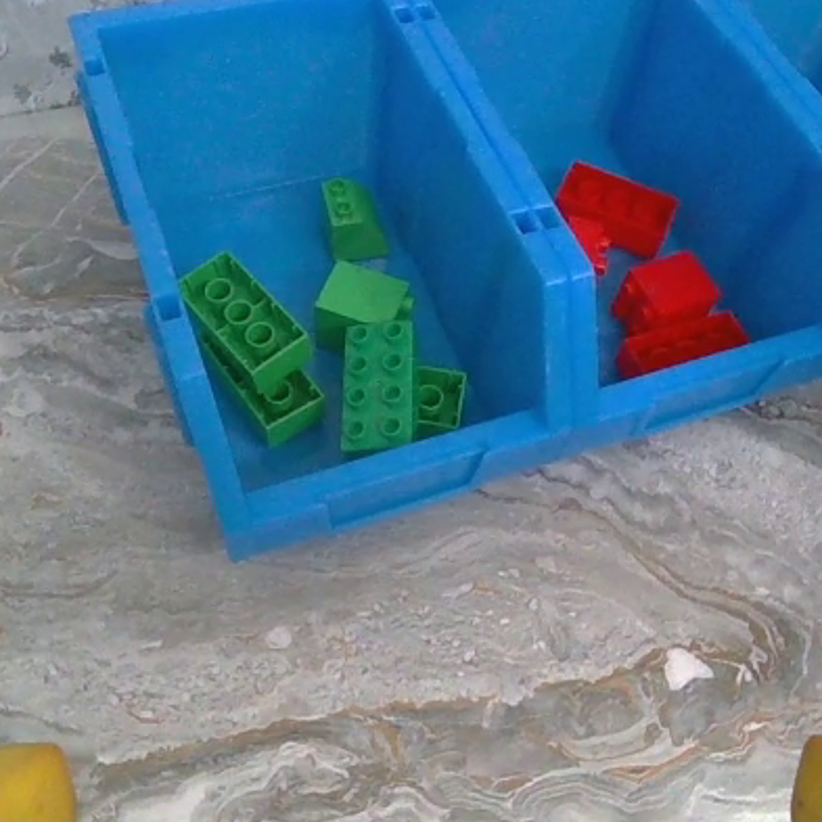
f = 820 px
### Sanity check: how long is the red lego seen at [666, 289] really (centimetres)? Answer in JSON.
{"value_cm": 5.2}

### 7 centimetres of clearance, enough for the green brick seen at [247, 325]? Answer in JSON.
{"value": true}

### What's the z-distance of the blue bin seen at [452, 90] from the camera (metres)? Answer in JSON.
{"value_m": 0.357}

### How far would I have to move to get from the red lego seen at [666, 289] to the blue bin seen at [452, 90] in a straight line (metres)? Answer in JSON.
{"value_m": 0.147}

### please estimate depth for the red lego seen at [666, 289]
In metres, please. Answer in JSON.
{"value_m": 0.419}

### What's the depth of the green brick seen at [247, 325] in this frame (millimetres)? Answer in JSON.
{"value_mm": 371}

